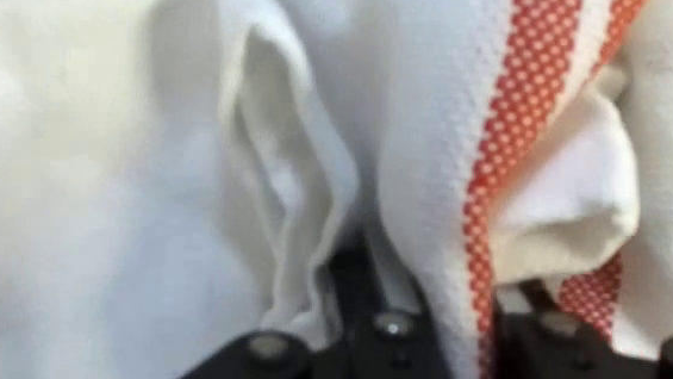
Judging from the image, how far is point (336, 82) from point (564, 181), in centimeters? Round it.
4 centimeters
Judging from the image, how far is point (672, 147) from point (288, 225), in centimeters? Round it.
7 centimeters
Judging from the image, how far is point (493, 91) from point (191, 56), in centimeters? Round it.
6 centimeters
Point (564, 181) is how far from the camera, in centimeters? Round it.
14 centimeters
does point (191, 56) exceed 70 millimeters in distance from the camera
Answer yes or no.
Yes
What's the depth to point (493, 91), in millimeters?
127 millimeters
